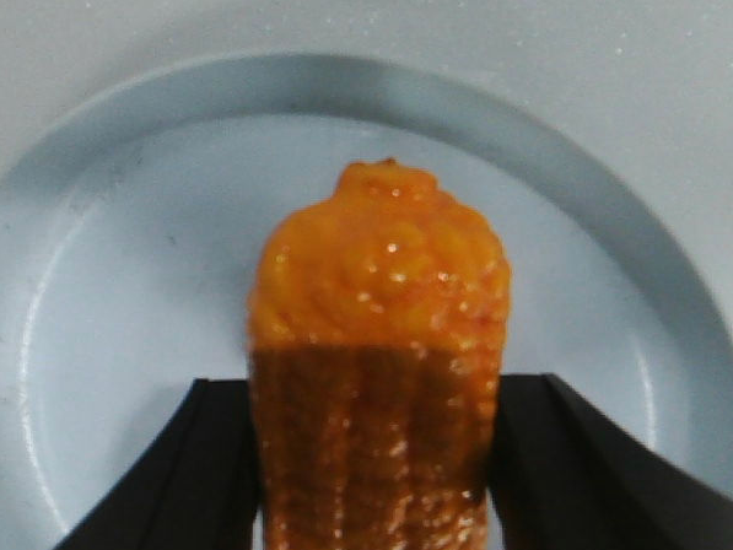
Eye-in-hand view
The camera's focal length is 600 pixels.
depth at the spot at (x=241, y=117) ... 13cm.
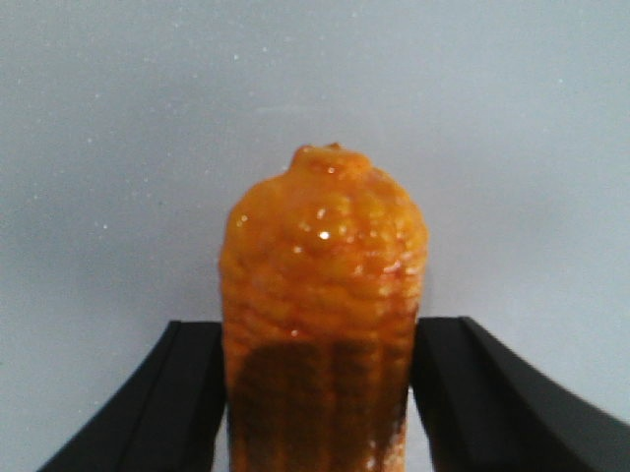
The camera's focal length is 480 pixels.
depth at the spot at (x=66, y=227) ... 13cm.
